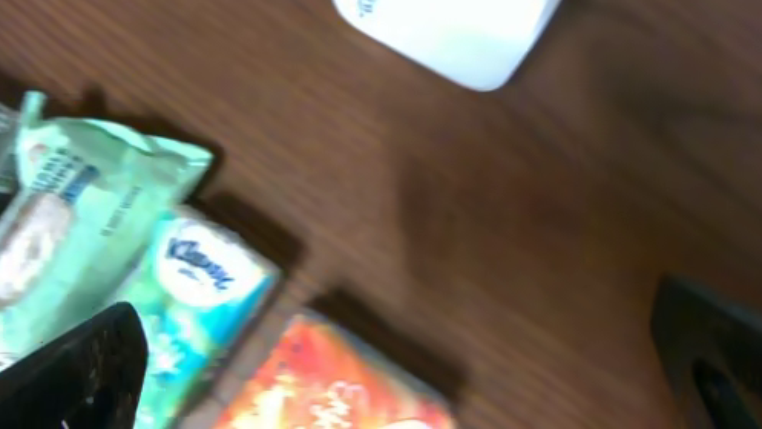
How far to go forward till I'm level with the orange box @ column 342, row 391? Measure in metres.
~0.055 metres
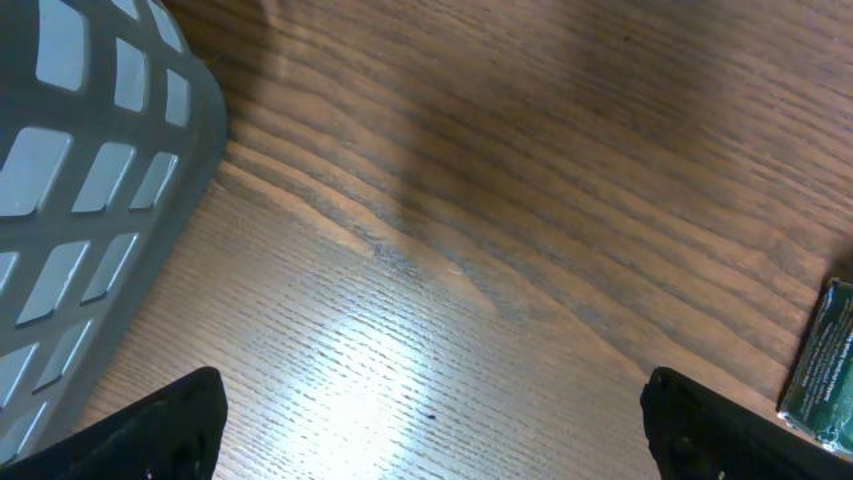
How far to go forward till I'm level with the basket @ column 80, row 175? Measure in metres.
~0.037 metres
